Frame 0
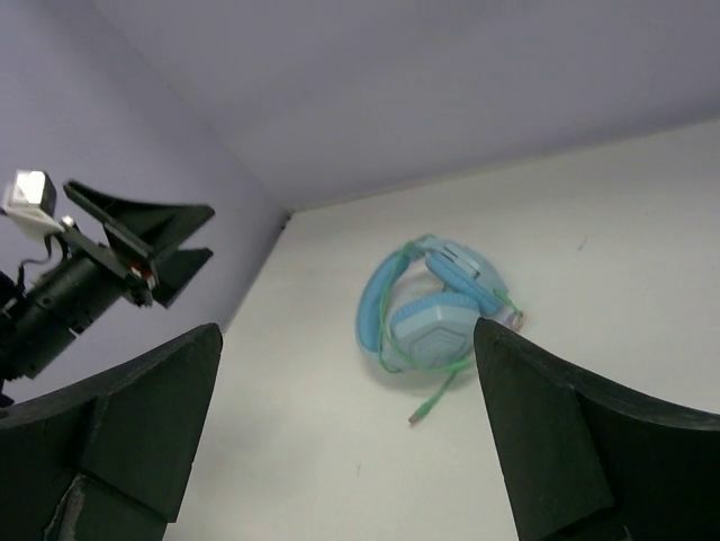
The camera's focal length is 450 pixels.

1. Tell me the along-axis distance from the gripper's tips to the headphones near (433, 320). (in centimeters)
Approximately 18.9 centimeters
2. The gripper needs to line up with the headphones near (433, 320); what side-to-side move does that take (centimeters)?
8.3 centimeters to the right
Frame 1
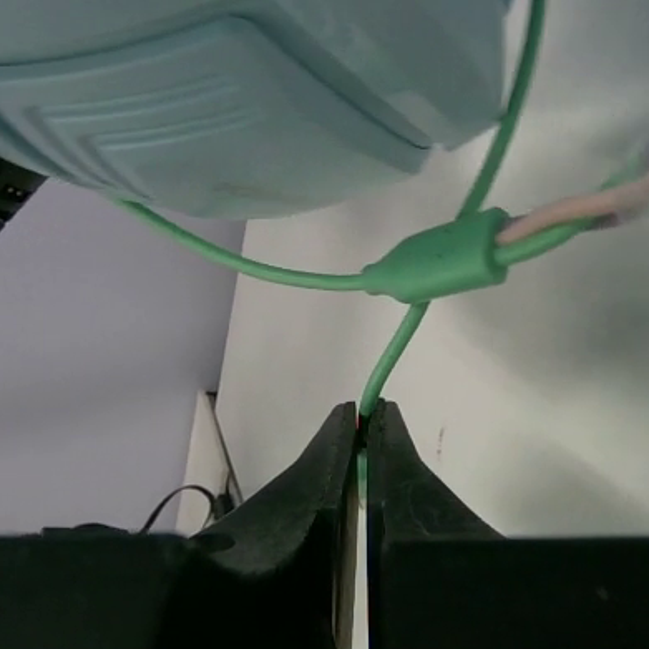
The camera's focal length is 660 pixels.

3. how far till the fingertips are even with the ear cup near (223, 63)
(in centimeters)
Approximately 0.8 centimeters
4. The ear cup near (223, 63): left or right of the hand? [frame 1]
Left
